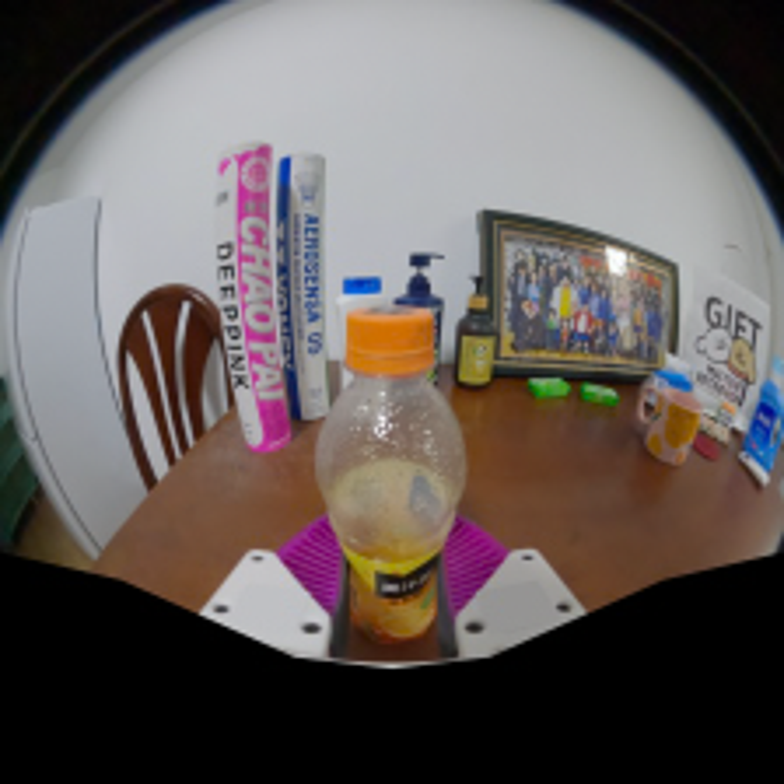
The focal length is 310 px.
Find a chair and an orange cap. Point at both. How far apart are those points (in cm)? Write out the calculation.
Chair: pixel (162, 369), depth ≈ 55.9 cm
Orange cap: pixel (386, 341), depth ≈ 8.2 cm
Gap in the image plane ≈ 53.8 cm
Depth gap = 55.9 - 8.2 = 47.7 cm
Distance = √(gap in the image plane² + depth gap²) = √(53.8² + 47.7²) = 71.9 cm
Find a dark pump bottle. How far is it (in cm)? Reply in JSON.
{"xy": [421, 299], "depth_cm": 45.5}
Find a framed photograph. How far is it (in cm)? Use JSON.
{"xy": [579, 292], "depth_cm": 56.9}
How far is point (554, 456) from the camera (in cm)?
37.0
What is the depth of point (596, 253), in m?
0.543
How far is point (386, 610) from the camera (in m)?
0.128
